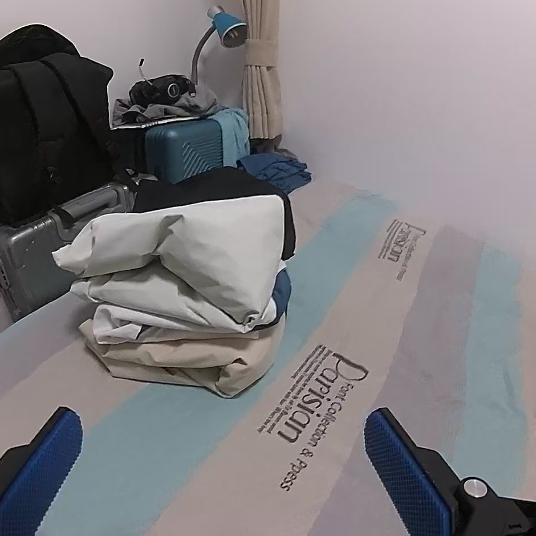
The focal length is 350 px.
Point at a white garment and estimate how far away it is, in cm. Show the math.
Position in the image: (196, 266)
Opposite edges: (165, 209), (178, 332)
Size in pixels = sqrt((178 - 165)^2 + (332 - 209)^2) = 124 px
True size ≈ 15.3 cm
Depth = focal length * true size / size in pixels = 350 * 15.3 / 124 = 43.2 cm
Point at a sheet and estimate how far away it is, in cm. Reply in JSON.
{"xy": [206, 526], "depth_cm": 33.2}
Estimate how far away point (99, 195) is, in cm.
75.5
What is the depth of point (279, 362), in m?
0.54
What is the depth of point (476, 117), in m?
0.70
